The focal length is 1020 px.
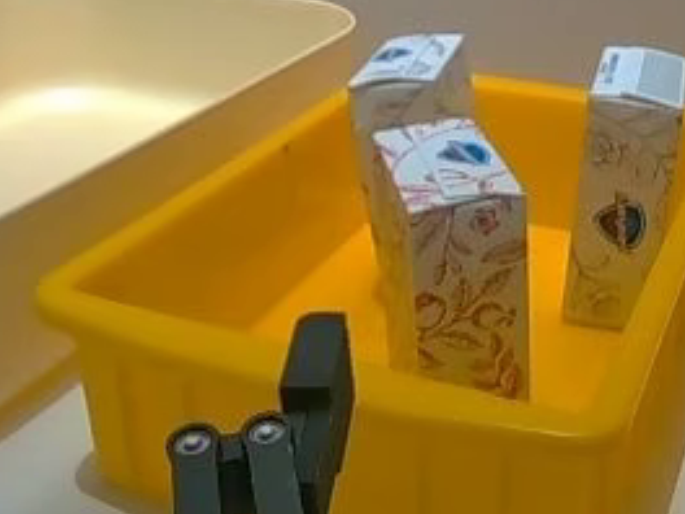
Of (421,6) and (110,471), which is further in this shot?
(421,6)

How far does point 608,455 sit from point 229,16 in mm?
425

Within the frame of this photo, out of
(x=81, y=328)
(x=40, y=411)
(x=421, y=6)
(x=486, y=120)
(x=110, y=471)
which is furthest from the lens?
(x=421, y=6)

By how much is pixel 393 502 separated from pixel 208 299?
0.429 feet

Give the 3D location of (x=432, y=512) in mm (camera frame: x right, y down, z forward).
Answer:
(25, 69, 284)

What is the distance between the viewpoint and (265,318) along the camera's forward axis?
42.9 centimetres

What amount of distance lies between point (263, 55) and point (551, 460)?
40.0 centimetres

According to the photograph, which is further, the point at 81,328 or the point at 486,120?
the point at 486,120

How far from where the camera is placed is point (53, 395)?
393 mm

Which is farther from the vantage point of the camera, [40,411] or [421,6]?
[421,6]

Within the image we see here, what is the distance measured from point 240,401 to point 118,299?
74 millimetres

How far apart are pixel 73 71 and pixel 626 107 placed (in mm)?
415

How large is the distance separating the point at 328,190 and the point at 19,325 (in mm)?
145

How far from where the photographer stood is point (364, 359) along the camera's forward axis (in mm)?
402

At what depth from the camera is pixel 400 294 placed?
0.32m

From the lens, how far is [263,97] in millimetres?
465

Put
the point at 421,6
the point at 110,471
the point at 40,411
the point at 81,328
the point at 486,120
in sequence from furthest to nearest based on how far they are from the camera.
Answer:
1. the point at 421,6
2. the point at 486,120
3. the point at 40,411
4. the point at 110,471
5. the point at 81,328

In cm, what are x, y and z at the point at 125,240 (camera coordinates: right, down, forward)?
(-6.9, -0.6, 34.6)

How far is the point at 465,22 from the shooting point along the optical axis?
54.3 centimetres

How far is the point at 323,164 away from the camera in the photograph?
1.480ft

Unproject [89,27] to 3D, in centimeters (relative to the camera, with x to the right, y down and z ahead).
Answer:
(-15.6, -14.5, 65.5)

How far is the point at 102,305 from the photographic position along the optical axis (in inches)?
12.18

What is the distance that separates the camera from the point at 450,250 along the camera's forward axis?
29.4 centimetres
